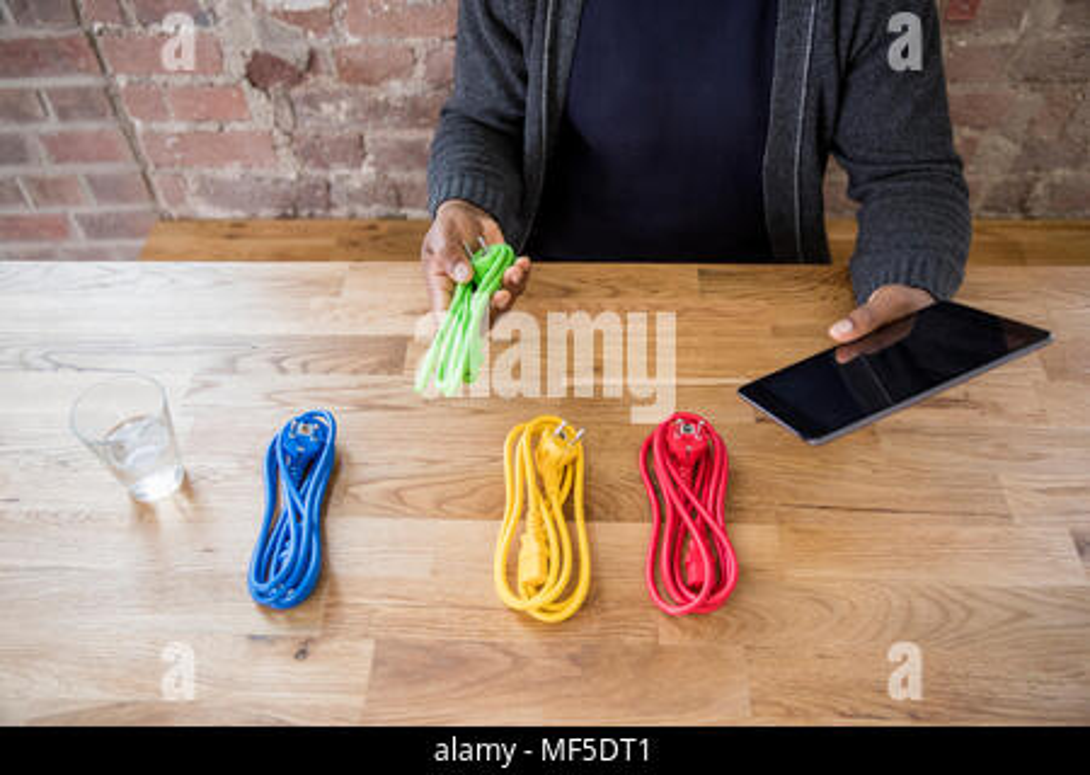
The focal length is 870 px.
Q: Distance of the black tablet @ column 890, row 369 from the lens? Answer in a sentence.
A: The camera is 701mm from the black tablet @ column 890, row 369.
Q: Does the gap between the lens and the blue coiled cable @ column 299, row 512 exceed 300mm?
A: Yes
Q: How far would I have to move to get from the blue coiled cable @ column 299, row 512 to the black tablet @ column 890, row 369 in a straight line? Tell me briefly.
A: Approximately 475mm.
Q: Answer this for the image: the point at column 965, row 359 closer to the camera than the point at column 725, row 277?
A: Yes
Q: Please tell me the depth of the red coiled cable @ column 689, row 517 as seen from the camera. Tell me briefly.
A: 639mm, roughly.
Q: So how far is the point at column 725, row 277 from the red coiled cable @ column 689, row 517? Tell me briefly.
A: Estimated: 280mm.
Q: Is the point at column 386, row 420 in excess of 1400mm from the lens?
A: No
